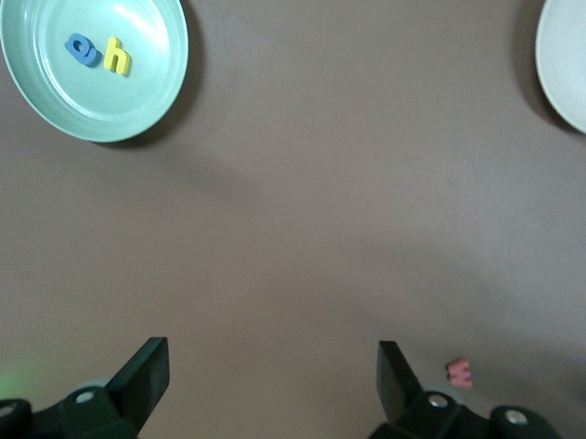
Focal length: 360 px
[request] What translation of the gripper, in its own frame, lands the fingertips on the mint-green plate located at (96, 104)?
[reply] left 0.211 metres, up 0.174 metres, forward 0.242 metres
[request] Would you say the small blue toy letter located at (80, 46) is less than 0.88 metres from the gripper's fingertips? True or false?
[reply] true
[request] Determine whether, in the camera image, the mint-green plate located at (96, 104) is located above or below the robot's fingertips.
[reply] above
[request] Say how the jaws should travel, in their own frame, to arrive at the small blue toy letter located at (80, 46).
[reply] left 0.223 metres, up 0.234 metres, forward 0.237 metres
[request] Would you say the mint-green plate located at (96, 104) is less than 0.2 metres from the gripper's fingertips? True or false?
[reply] false
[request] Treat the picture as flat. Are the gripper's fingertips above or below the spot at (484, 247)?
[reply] below
